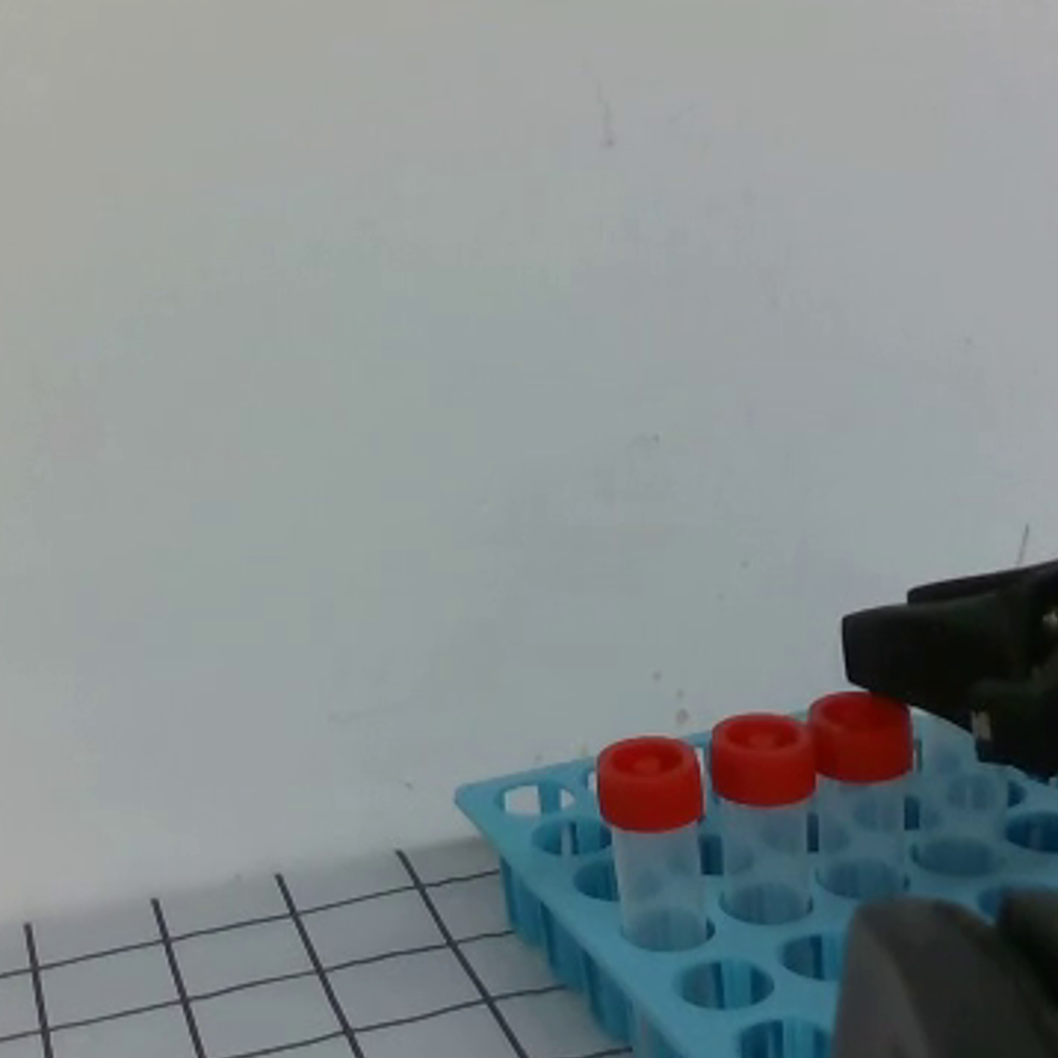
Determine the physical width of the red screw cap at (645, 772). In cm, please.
~2.8 centimeters

